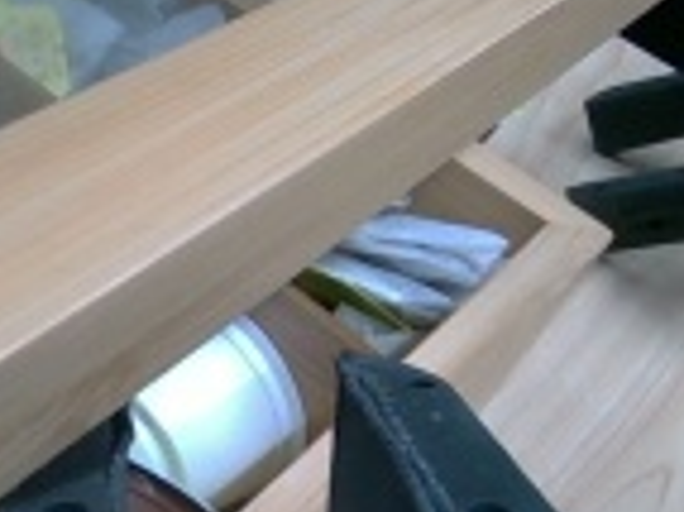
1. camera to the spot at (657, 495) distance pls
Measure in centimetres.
30.5 cm
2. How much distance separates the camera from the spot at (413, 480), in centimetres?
8.3 cm
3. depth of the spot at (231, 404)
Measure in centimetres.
19.6 cm
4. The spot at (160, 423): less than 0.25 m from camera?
Yes
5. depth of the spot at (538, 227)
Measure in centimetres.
24.2 cm
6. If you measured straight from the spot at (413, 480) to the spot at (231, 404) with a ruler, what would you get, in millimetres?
117 mm
